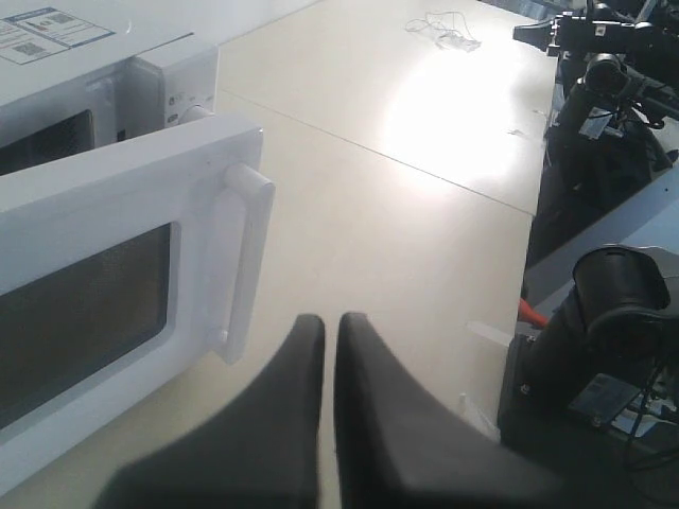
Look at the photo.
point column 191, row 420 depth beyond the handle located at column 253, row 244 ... 7.8 centimeters.
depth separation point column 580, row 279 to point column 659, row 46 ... 45.1 centimeters.
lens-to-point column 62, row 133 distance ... 37.7 centimeters.
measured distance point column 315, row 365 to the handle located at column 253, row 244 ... 29.8 centimeters.
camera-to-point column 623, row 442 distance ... 51.9 centimeters.
